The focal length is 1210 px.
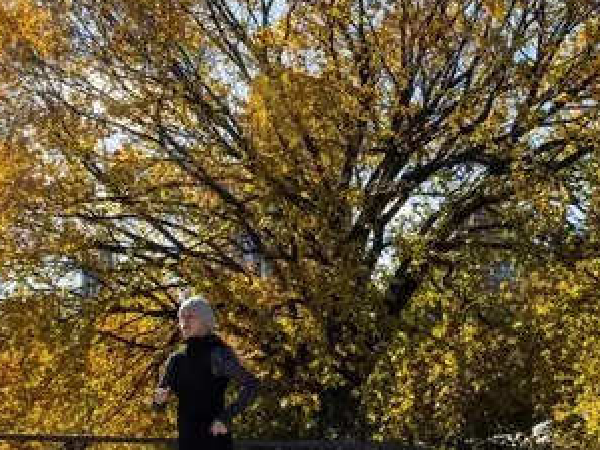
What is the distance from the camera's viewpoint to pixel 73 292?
1646 cm

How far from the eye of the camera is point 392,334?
1634 centimetres

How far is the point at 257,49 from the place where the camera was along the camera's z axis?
1716 centimetres

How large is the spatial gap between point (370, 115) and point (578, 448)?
19.2ft

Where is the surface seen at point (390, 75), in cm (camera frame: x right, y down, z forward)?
(133, -222, 1822)

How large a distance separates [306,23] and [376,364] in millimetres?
5418

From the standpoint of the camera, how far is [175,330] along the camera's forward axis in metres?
18.1

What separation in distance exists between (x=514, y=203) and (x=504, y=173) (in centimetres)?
60

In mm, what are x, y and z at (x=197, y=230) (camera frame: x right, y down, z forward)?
(-1507, 73, 17785)

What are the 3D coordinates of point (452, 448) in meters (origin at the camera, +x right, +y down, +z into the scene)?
(2.16, 3.18, 17.36)

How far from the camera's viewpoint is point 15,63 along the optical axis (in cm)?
1683

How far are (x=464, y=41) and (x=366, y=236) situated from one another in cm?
320

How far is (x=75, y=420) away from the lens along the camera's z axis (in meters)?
18.0

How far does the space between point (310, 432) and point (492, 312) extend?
308 cm

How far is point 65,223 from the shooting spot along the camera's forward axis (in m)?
16.2

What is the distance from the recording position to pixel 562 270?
681 inches

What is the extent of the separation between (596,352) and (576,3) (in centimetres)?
552

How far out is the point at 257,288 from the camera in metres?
16.2
